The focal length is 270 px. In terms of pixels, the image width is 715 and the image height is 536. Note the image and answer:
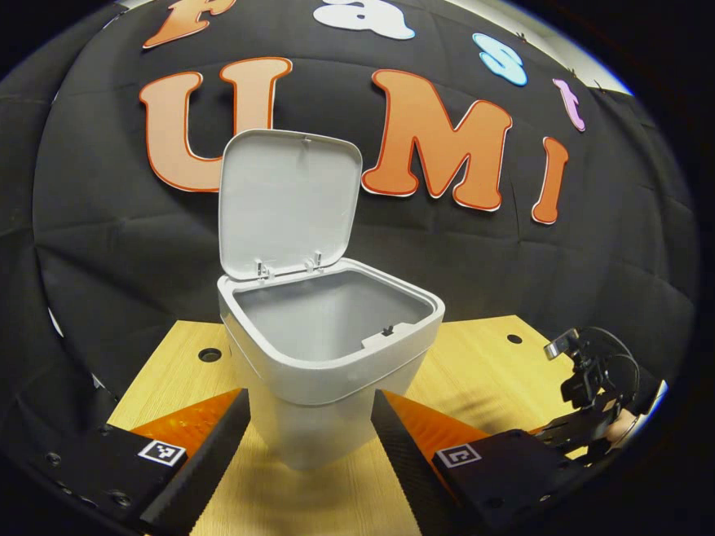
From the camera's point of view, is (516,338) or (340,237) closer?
(340,237)

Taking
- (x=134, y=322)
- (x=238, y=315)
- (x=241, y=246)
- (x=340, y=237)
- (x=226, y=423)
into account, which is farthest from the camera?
(x=134, y=322)

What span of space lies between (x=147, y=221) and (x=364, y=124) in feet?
1.612

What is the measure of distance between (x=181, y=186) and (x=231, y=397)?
0.467 metres

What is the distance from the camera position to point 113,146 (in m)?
0.294

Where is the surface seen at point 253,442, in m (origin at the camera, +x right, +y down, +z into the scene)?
(-0.161, 0.342, 0.326)

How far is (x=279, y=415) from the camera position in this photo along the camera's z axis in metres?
0.203

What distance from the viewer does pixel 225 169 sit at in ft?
0.779

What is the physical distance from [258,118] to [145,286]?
0.509 m

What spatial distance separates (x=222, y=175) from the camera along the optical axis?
0.784ft

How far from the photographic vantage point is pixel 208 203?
43.9 cm

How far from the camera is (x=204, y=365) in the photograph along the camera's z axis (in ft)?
1.566

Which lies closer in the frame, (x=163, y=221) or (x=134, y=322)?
(x=163, y=221)

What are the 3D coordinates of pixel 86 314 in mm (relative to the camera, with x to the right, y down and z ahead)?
(-687, 136, 388)

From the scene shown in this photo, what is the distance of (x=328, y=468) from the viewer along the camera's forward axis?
29.8cm

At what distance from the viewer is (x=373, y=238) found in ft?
1.805

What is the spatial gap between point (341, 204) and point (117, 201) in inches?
18.29

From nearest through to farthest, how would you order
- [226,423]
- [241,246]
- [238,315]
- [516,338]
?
[226,423]
[238,315]
[241,246]
[516,338]

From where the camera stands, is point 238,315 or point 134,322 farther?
point 134,322

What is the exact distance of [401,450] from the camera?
9.1cm

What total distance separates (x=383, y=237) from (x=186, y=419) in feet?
1.686

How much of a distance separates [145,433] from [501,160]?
29.03 inches

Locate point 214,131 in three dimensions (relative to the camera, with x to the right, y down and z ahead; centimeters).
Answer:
(-24.4, -28.9, 36.1)
